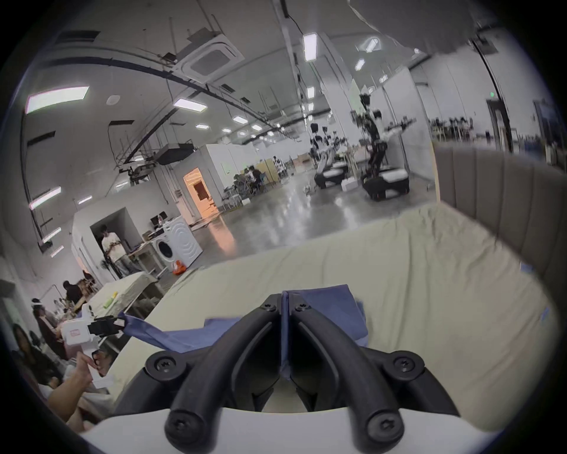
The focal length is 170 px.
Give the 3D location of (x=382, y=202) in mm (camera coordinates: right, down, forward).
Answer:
(1378, -353, 2069)

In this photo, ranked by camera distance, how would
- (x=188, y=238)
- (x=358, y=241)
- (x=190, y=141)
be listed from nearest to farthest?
(x=358, y=241), (x=188, y=238), (x=190, y=141)

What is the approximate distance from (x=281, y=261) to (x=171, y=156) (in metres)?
7.290

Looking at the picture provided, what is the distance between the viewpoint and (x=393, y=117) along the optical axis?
218.0 cm

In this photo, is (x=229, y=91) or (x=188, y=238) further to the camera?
(x=229, y=91)

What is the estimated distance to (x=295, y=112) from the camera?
266.09 inches

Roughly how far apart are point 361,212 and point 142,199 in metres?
8.092

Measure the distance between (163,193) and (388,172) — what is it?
8.568m

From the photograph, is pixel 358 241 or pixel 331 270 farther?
pixel 358 241

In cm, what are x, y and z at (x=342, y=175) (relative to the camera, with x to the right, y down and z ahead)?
(133.7, -118.1, 356.6)

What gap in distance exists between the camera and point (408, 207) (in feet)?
5.396

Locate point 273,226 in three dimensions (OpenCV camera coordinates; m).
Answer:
(-0.181, -0.009, 2.924)

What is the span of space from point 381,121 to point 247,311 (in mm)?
2401

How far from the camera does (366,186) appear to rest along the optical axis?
2.173m

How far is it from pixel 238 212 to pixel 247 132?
179.82 inches

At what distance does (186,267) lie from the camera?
2.573 metres

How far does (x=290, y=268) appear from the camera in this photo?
786 millimetres

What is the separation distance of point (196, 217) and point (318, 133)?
268.47 inches

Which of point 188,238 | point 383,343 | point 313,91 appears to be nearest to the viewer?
point 383,343

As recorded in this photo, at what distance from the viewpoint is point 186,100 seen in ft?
9.343

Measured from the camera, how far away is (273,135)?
23.343 ft

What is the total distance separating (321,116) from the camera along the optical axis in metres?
6.395

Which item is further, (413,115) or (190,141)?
(190,141)
